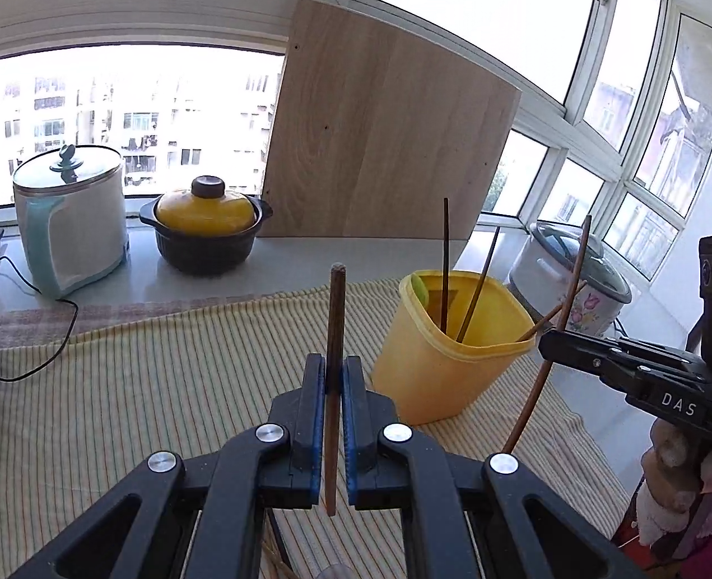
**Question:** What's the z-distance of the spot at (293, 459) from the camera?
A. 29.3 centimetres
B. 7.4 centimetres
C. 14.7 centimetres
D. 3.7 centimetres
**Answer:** B

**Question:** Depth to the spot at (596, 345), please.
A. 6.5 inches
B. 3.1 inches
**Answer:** A

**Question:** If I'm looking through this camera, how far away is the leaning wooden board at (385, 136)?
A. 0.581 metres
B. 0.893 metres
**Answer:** A

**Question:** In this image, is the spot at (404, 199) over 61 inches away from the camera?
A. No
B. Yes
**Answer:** A

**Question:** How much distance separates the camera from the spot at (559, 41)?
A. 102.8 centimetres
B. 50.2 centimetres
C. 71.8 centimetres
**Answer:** C

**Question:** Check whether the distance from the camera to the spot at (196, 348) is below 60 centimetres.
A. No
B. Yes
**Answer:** B

